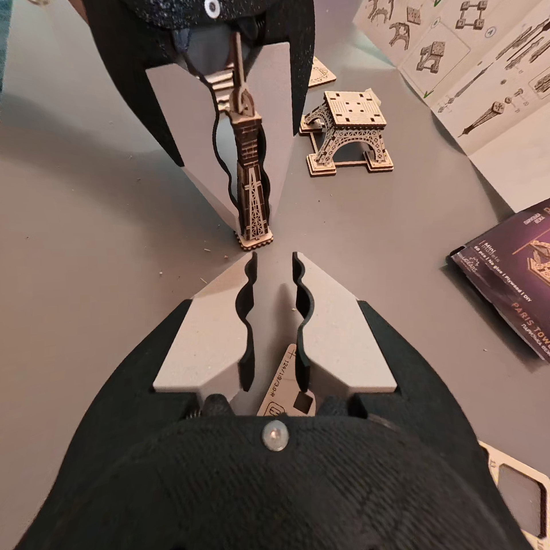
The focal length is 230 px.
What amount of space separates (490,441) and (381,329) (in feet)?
0.46

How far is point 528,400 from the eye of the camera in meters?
0.15

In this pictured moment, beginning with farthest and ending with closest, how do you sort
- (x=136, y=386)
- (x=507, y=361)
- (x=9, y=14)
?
1. (x=9, y=14)
2. (x=507, y=361)
3. (x=136, y=386)

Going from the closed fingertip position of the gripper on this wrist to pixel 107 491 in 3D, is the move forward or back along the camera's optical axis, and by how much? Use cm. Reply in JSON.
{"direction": "back", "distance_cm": 11.1}

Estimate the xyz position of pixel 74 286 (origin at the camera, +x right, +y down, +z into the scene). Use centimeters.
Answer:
(-14.7, 0.8, 16.9)

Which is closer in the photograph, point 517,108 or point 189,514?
point 189,514

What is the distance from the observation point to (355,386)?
0.06 metres

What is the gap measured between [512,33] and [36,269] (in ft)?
1.51

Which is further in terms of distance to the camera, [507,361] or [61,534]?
[507,361]

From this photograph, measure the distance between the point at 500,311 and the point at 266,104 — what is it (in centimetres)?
20.4

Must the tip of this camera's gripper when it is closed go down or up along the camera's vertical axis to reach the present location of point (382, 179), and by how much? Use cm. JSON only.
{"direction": "up", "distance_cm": 7.9}

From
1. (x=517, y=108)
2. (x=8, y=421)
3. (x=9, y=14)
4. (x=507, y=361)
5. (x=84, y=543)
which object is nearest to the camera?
(x=84, y=543)

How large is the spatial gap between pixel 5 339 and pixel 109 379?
0.519 ft

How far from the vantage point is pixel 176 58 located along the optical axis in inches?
4.05

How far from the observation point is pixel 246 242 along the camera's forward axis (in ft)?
0.60

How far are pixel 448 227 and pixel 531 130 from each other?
115 millimetres

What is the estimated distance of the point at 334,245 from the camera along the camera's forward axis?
0.19m

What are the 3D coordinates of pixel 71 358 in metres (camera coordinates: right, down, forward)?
(-0.132, 0.054, 0.149)

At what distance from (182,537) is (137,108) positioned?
144 mm

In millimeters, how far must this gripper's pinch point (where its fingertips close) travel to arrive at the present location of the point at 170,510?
127

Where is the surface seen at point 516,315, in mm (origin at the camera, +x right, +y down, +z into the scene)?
(166, 28, 159)

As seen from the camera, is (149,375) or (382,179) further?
(382,179)

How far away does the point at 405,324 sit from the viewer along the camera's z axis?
0.17 meters

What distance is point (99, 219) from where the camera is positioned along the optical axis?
192 mm

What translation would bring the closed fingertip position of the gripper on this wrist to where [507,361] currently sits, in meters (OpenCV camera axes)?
(0.162, 0.075, 0.009)

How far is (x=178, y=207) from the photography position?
0.659ft

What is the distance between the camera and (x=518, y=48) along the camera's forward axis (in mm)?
212
